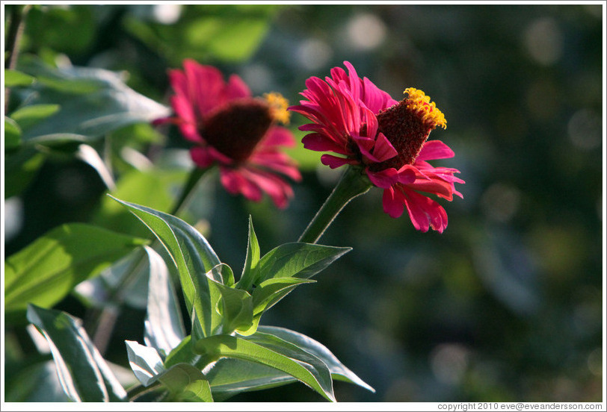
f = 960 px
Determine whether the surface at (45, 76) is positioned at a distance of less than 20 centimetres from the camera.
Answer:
No
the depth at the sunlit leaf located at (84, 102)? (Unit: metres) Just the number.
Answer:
0.45
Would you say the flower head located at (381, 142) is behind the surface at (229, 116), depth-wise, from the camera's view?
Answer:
No
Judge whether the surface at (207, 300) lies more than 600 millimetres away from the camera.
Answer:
No
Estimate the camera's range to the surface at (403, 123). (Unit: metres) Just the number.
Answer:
0.38
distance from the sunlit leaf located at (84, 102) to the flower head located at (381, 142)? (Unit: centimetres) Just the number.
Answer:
16
